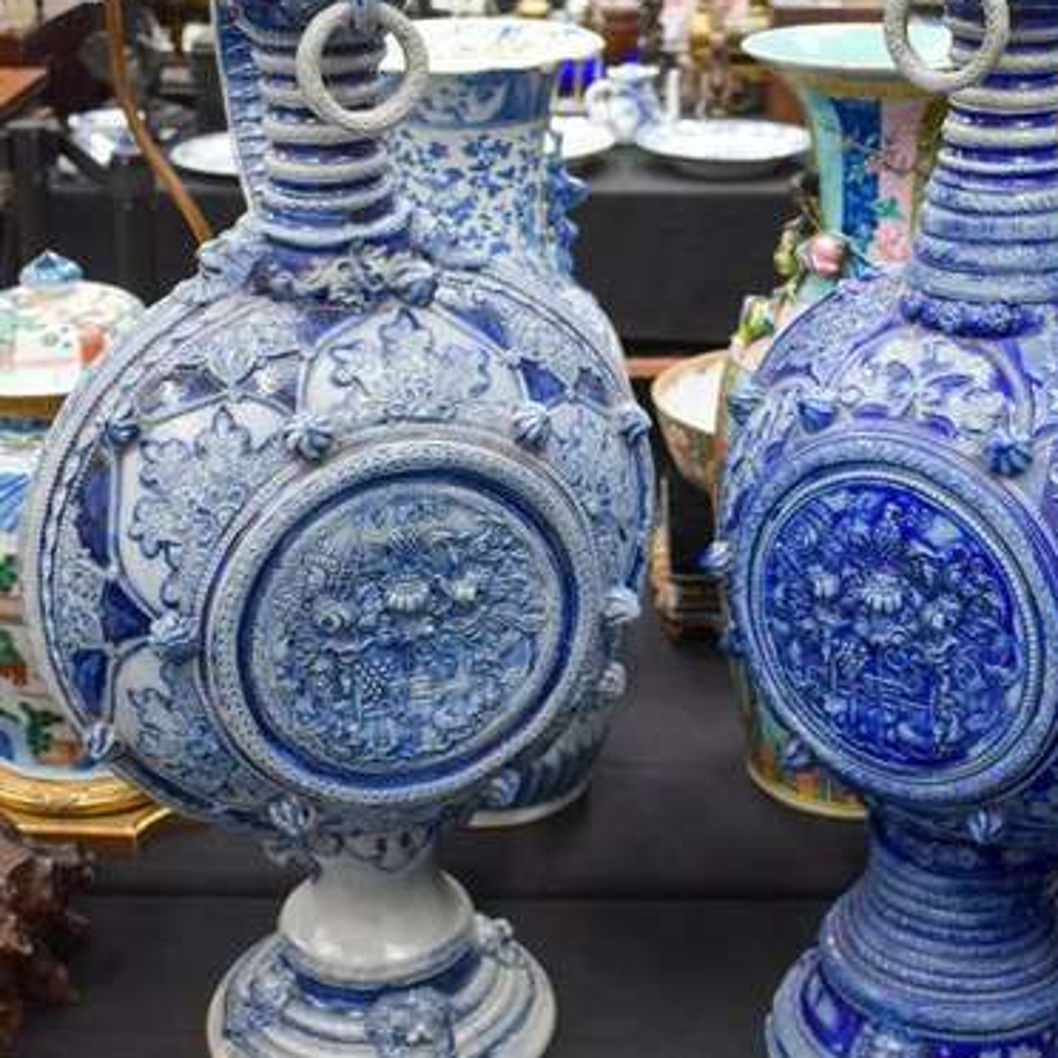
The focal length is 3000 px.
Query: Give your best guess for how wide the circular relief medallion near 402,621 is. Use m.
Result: about 0.22 m
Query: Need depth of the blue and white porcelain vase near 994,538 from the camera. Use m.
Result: about 1.60 m
